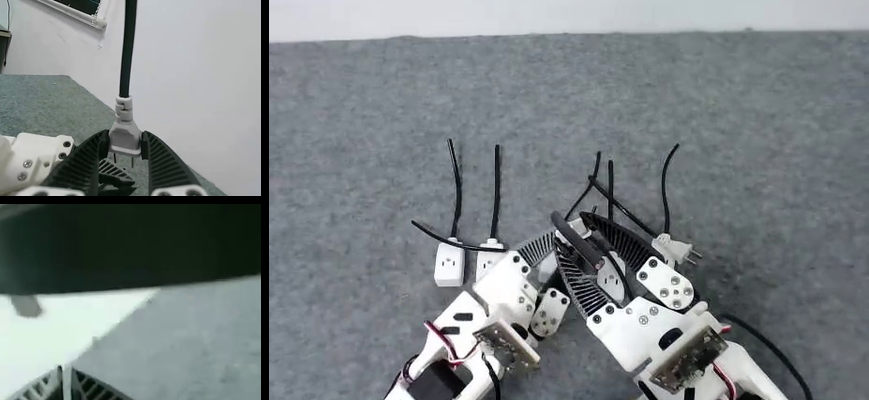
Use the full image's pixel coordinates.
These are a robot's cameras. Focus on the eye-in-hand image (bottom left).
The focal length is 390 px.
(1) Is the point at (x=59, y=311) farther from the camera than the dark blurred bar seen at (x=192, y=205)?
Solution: Yep.
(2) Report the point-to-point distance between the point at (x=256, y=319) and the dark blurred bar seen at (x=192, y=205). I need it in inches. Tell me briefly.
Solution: Looks like 18.6 inches.
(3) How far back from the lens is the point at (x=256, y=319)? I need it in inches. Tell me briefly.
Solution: Somewhere near 19.3 inches.
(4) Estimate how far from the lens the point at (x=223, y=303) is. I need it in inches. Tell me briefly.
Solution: About 22.7 inches from the camera.
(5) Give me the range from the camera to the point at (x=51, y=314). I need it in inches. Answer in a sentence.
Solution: It's roughly 22.9 inches from the lens.
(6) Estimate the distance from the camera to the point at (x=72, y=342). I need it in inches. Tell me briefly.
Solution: 23.8 inches or so.
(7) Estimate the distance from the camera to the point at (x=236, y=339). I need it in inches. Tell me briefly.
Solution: Estimated at 18.4 inches.
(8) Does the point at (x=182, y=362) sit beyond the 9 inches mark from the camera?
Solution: Yep.
